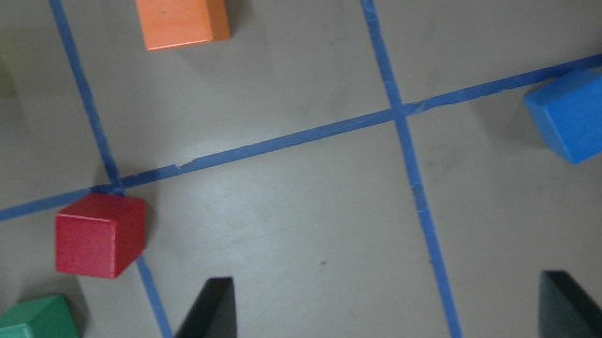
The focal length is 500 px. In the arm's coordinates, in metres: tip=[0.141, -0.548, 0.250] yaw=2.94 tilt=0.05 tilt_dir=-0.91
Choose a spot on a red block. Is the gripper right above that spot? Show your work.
Red block: at (101, 228)
Where the gripper would land: (375, 151)
Offset right in the picture ≈ -0.208 m
Offset up in the picture ≈ -0.048 m
Picture right, in the arm's axes = (cos(yaw), sin(yaw)) = (cos(2.94), sin(2.94)) = (-0.980, 0.200)
Picture up, in the arm's axes = (-sin(yaw), cos(yaw)) = (-0.200, -0.980)
Move = offset right × picture right + offset up × picture up = -0.208 × (-0.980, 0.200) + (-0.048) × (-0.200, -0.980) = (0.213, 0.005) m
Target = tip + move = (0.141, -0.548) + (0.213, 0.005) = (0.354, -0.543) m
Length of the move = √(0.213² + 0.005²) = 0.213 m
Lined up (within 0.02 m)? 0.213 ≥ 0.02, so no
